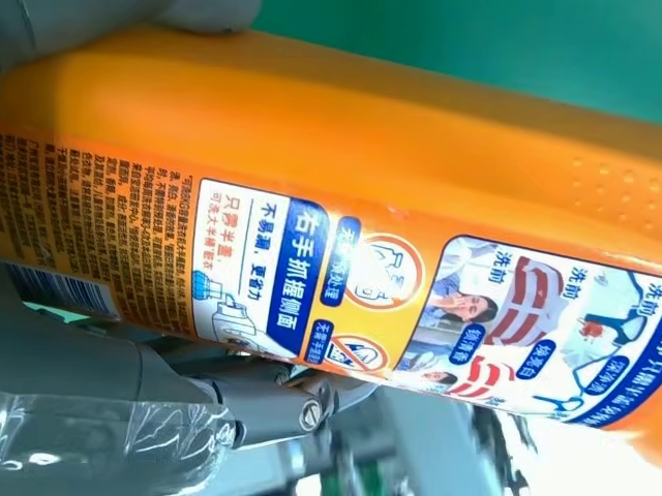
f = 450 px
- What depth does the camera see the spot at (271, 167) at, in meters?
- 0.082 meters
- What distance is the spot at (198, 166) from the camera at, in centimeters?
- 8.2 centimeters
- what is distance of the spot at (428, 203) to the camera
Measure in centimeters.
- 8.2 centimeters
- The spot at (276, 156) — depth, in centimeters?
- 8.1 centimeters
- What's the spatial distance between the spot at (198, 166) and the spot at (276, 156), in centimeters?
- 1.5 centimeters
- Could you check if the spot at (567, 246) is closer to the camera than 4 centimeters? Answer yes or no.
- no
